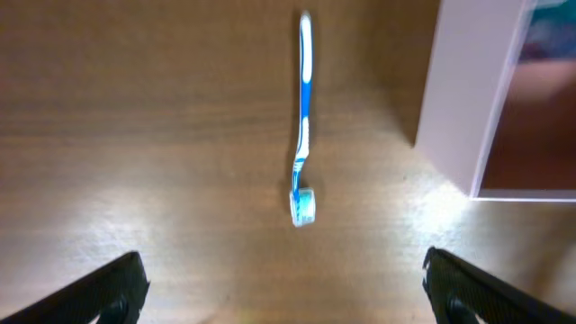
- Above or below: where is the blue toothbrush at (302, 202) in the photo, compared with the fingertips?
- above
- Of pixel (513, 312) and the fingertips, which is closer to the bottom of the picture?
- pixel (513, 312)
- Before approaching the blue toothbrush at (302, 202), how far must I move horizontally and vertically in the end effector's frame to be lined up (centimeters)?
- right 1.4 cm, then down 8.9 cm
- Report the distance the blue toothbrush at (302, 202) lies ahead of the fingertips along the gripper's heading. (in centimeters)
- 17.1 cm
